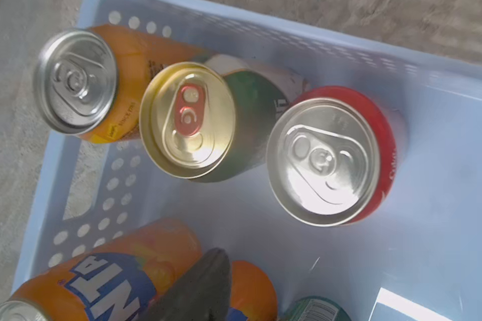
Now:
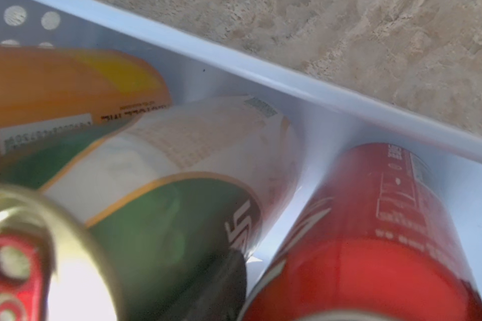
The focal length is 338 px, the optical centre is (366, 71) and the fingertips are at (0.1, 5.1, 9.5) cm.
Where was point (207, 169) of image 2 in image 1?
[265, 74]
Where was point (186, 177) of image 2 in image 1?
[256, 73]
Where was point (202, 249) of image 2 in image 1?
[264, 103]
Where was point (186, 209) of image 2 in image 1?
[257, 83]
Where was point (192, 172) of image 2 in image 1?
[259, 72]
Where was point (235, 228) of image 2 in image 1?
[279, 107]
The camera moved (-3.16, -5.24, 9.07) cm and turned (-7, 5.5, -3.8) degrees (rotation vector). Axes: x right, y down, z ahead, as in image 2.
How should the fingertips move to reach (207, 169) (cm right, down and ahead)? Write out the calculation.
Same point in image 1: (265, 74)
Lens distortion: small
Corrected for the turn = (265, 74) rotated by (7, -5.5, 3.8) degrees = (229, 24)
Parallax in y = 24 − 169 = -145 px
Pixels from centre = 24 − 71 = -47 px
Depth = (focal length × move down − pixels from centre × move ahead) ÷ parallax = (338 × (-5.24) − (-47) × 9.07) ÷ (-145) = (-1771.12 − (-426.29)) ÷ (-145) = -1344.83 ÷ (-145) = 9.3 cm
Right of the camera ≈ -4.3 cm
Down from the camera ≈ 2.5 cm
From the fingertips = (right, down, depth) − fingertips = (-4.3, 2.5, 9.3) − (0.1, 5.1, 9.5) = (-4.4, -2.6, -0.2) cm
Is that point where the fingertips would close? no
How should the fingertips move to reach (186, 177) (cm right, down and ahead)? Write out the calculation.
Same point in image 1: (256, 73)
Lens distortion: small
Corrected for the turn = (256, 73) rotated by (7, -5.5, 3.8) degrees = (219, 22)
Parallax in y = 22 − 177 = -155 px
Pixels from centre = 22 − 71 = -49 px
Depth = (focal length × move down − pixels from centre × move ahead) ÷ parallax = (338 × (-5.24) − (-49) × 9.07) ÷ (-155) = (-1771.12 − (-444.43)) ÷ (-155) = -1326.69 ÷ (-155) = 8.6 cm
Right of the camera ≈ -4.5 cm
Down from the camera ≈ 2.5 cm
From the fingertips = (right, down, depth) − fingertips = (-4.5, 2.5, 8.6) − (0.1, 5.1, 9.5) = (-4.6, -2.6, -0.9) cm
Is that point where the fingertips would close? no
